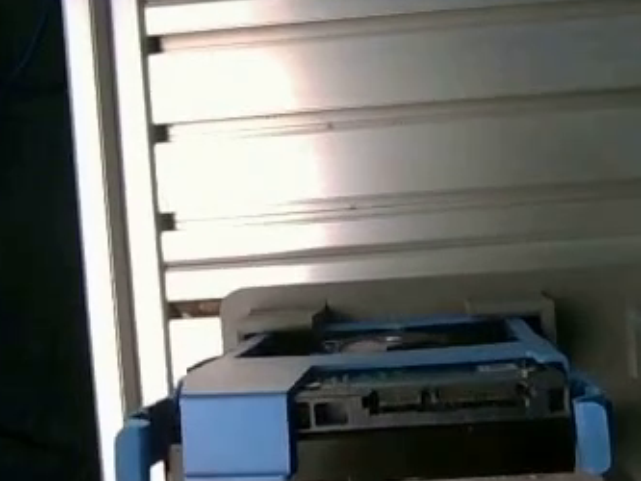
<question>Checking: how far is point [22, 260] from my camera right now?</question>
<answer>48.3 inches</answer>
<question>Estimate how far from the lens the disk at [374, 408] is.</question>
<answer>7.3 inches</answer>
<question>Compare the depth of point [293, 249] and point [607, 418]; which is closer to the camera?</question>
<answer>point [607, 418]</answer>
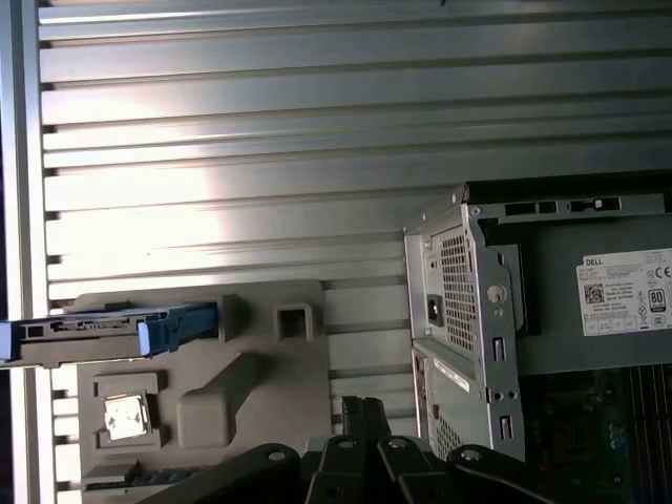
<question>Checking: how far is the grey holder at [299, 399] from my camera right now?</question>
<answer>14.3 inches</answer>
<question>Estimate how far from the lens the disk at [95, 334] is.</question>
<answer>8.5 inches</answer>
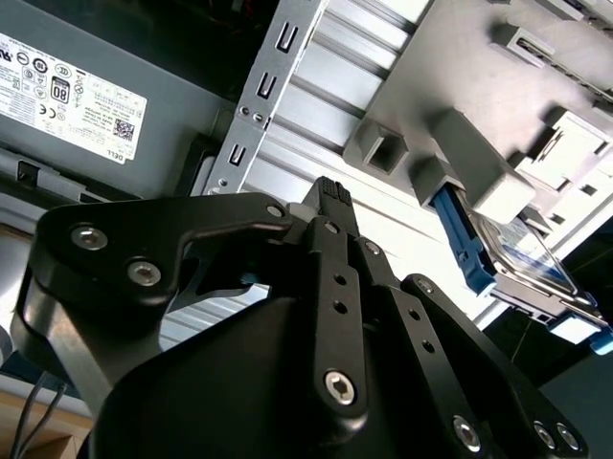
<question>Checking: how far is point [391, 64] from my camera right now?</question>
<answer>12.7 inches</answer>
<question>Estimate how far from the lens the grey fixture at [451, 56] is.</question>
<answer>12.3 inches</answer>
